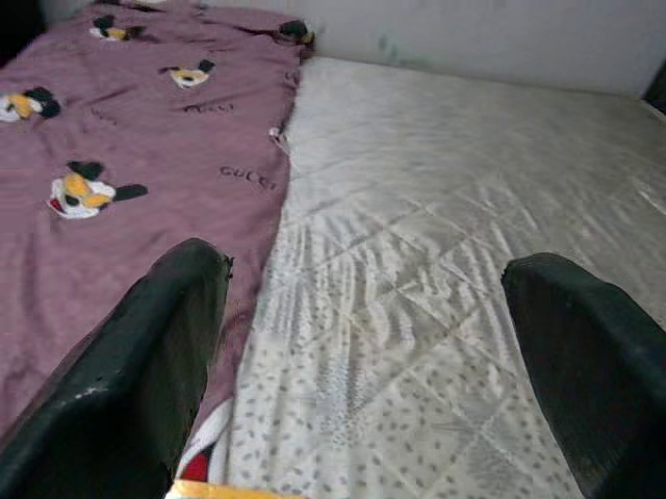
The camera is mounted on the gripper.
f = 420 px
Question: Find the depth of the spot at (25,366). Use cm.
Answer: 41.6 cm

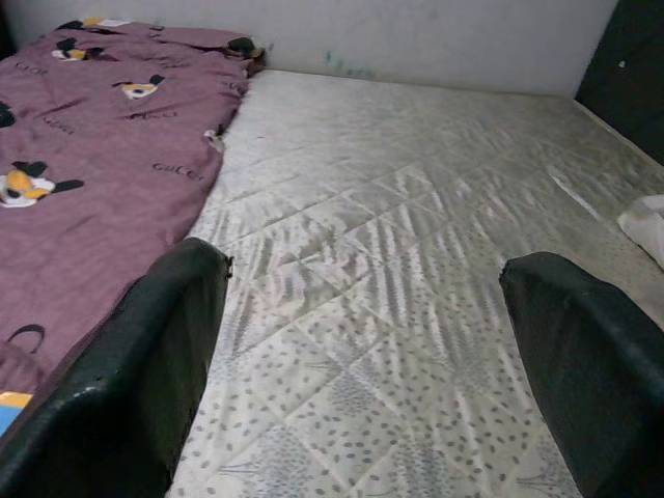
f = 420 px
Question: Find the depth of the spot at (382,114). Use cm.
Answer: 117.9 cm

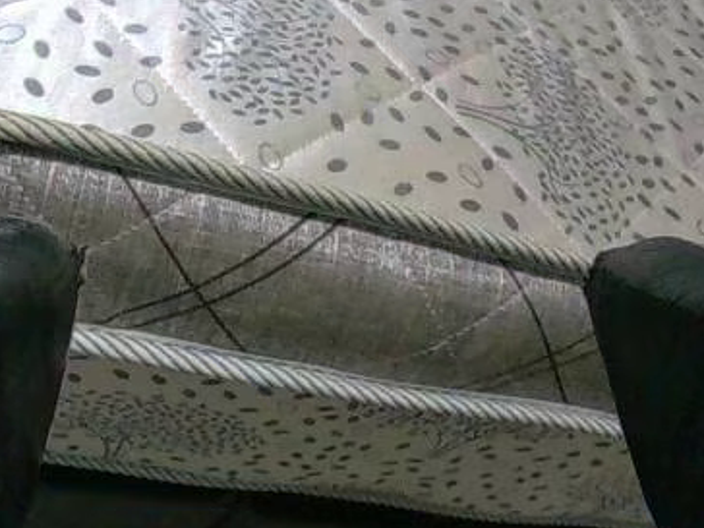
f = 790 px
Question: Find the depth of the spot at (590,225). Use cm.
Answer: 33.8 cm

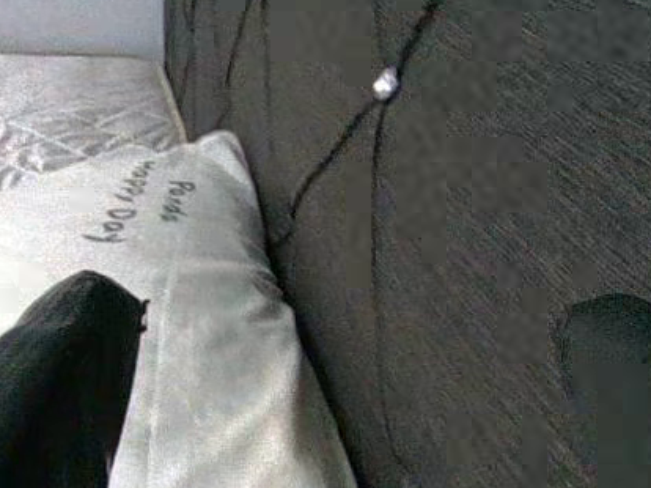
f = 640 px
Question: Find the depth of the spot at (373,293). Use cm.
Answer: 37.3 cm

